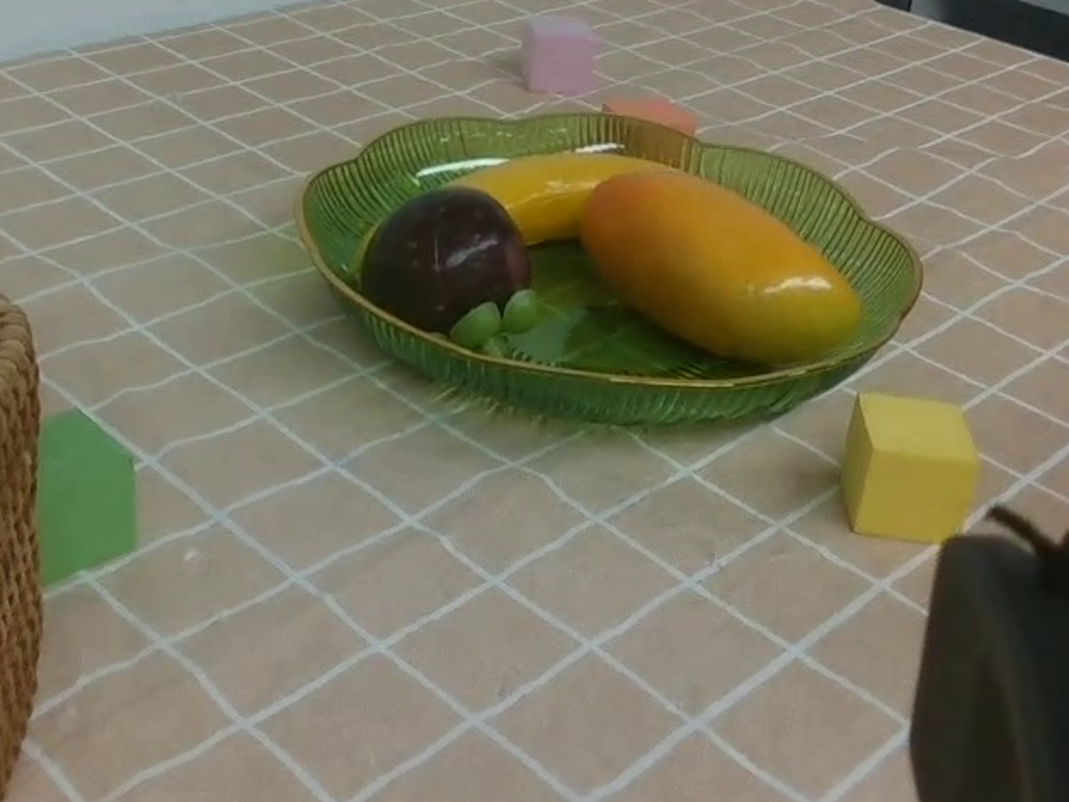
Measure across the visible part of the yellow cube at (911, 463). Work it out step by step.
True size ~ 5.0 cm
Endpoints: (901, 540), (921, 398)
Size in pixels = sqrt((921 - 901)**2 + (540 - 398)**2) = 143 px
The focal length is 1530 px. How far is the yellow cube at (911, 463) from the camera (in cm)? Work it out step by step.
Depth = focal length * true size / size in pixels = 1530 * 5.0 / 143 = 53.5 cm
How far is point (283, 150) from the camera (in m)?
0.80
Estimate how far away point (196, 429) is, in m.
0.55
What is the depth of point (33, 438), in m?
0.38
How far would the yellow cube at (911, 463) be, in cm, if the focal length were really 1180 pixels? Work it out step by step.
Depth = focal length * true size / size in pixels = 1180 * 5.0 / 143 = 41.3 cm
